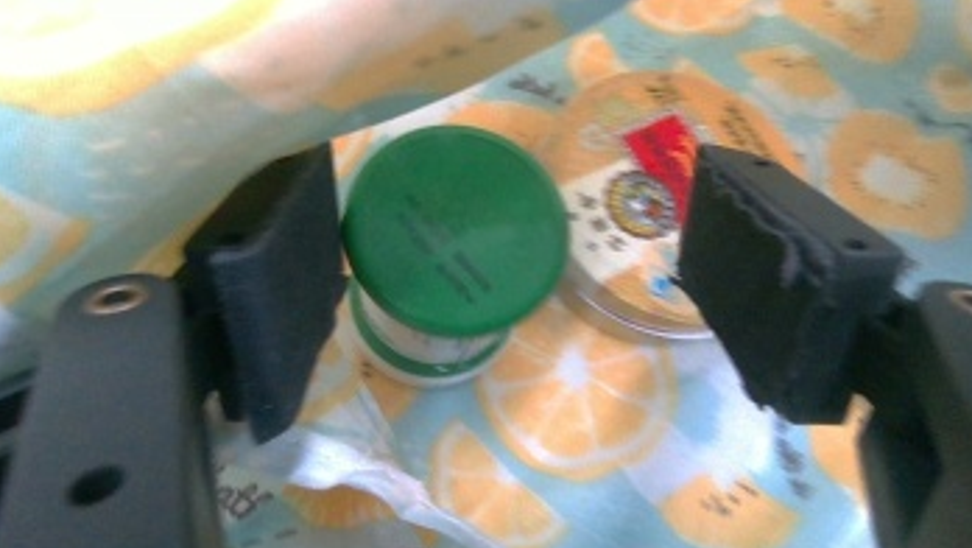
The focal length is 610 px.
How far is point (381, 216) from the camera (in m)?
0.107
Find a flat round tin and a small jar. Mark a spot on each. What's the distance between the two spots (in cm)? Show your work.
Flat round tin: at (641, 225), depth ≈ 14.6 cm
Small jar: at (453, 244), depth ≈ 10.8 cm
Gap across the image ≈ 4.4 cm
Depth gap = 14.6 − 10.8 = 3.8 cm
Total distance = √(gap across the image² + depth gap²) = √(4.4² + 3.8²) = 5.8 cm
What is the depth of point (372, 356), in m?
0.143
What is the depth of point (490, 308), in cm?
10.3
